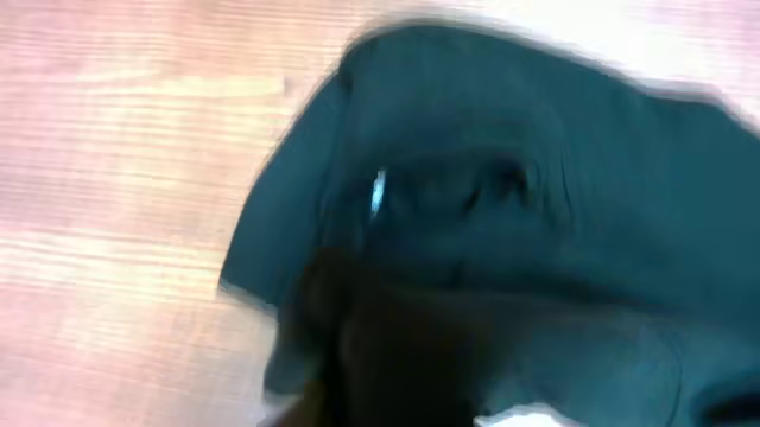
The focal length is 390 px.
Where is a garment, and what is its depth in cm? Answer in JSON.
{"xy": [565, 182], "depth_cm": 23.9}
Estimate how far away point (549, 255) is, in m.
0.241
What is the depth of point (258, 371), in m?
0.259
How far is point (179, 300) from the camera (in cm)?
26.3
